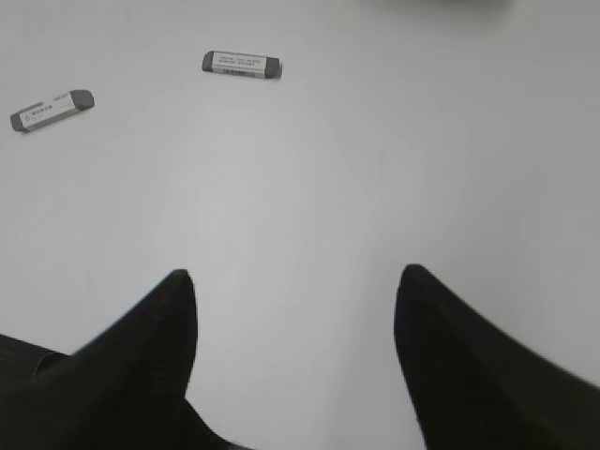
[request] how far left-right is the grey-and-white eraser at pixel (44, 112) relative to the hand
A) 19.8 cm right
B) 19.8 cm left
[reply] B) 19.8 cm left
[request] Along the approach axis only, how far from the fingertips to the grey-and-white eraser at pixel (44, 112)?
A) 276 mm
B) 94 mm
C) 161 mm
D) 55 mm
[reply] A) 276 mm
